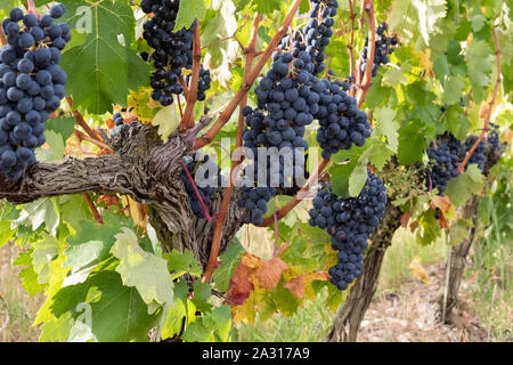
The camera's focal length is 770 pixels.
What's the distance to the green grape leaf at (106, 308) from the camera position? (in meters) No need to be exact. Reply in plain English.
It's roughly 0.93 m from the lens.
Which is at less depth: the gnarled vine trunk at (365, 281) or the surface at (314, 17)? Reply in plain English.
The surface at (314, 17) is nearer the lens.
Figure out whether the hanging grape bunch at (349, 225) or the grape stem at (234, 163) is nearer the camera. Reply in plain English.
The grape stem is in front.
Next: depth of the surface at (335, 57) minus depth of the surface at (335, 97). (in meters) No need to be exact. Reply in plain English.
About 0.44 m.
distance camera the surface at (135, 273)
(in meters) No need to be exact. Reply in plain English.
Roughly 0.88 m from the viewpoint.
